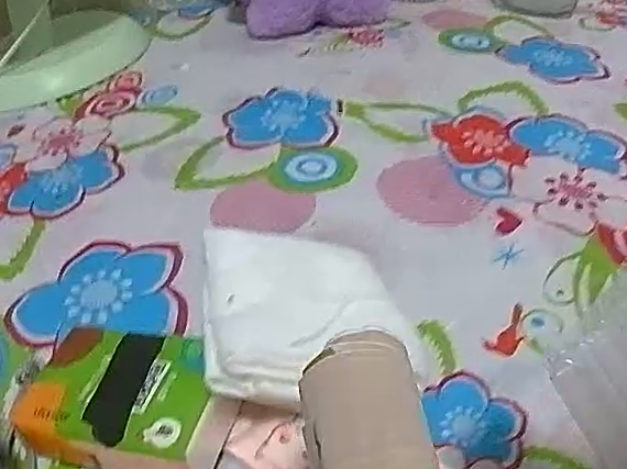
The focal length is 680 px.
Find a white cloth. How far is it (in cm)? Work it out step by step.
Position in the image: (279, 296)
Endpoints: (204, 317), (407, 320)
Size in the image = sqrt((407 - 204)**2 + (320 - 317)**2) = 203 px
Real size ~ 7.0 cm
Depth = focal length * real size / size in the image = 680 * 7.0 / 203 = 23.4 cm
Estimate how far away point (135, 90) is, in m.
0.449
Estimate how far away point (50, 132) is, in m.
0.409
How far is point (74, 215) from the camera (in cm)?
33.7
